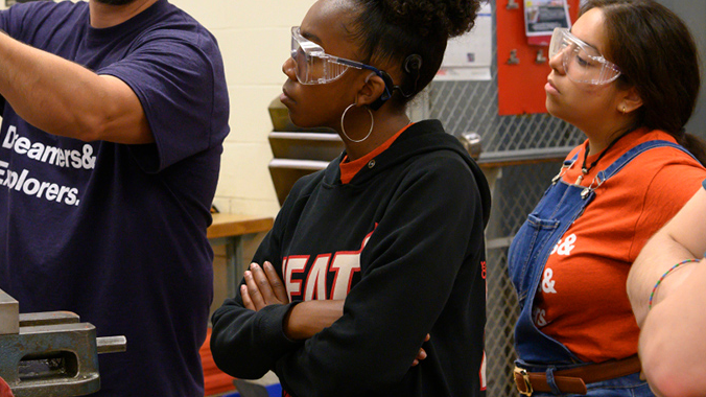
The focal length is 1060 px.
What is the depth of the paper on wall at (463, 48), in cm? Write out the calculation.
Opposite edges: (483, 1), (482, 80)
Real span ≈ 26.9 cm
Apparent span = √((483 − 482)² + (80 − 1)²) = 79 px
Depth = focal length × real span ÷ apparent span = 1060 × 26.9 ÷ 79 = 360.9 cm
